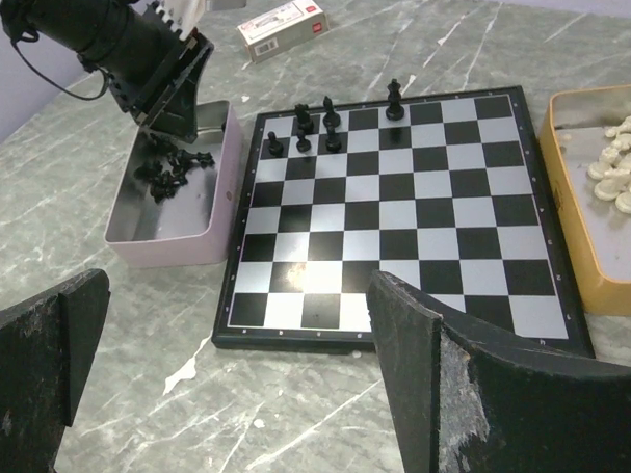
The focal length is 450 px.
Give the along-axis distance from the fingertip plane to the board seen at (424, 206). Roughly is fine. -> 19 cm
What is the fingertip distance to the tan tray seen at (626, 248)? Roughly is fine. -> 36 cm
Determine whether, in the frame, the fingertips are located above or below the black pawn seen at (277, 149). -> below
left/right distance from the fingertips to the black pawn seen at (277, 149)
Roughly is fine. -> right: 3 cm
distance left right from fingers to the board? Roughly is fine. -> right: 16 cm
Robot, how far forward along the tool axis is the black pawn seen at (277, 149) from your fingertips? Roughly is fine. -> 30 cm
